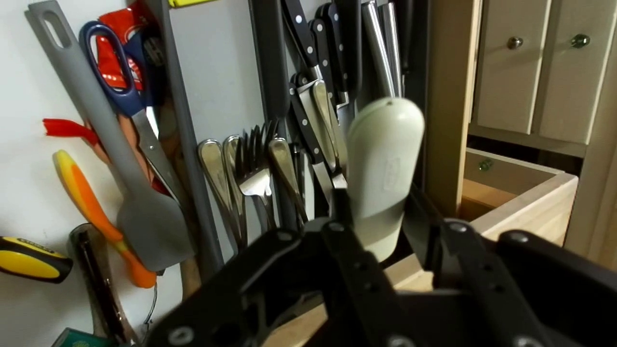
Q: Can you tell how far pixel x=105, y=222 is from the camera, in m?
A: 0.339 meters
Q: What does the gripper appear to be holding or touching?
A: The gripper appears to be holding a smooth, off-white object with a rounded end.
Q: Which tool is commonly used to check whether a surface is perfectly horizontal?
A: A spirit level
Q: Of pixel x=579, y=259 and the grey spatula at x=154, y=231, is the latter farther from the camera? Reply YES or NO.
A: YES
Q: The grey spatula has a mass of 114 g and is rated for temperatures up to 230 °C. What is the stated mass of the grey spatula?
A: The stated mass of the grey spatula is 114 g.
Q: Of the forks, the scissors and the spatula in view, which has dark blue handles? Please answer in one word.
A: Scissors
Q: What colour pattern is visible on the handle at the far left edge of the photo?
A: The handle has a two-tone pattern of yellow and black.
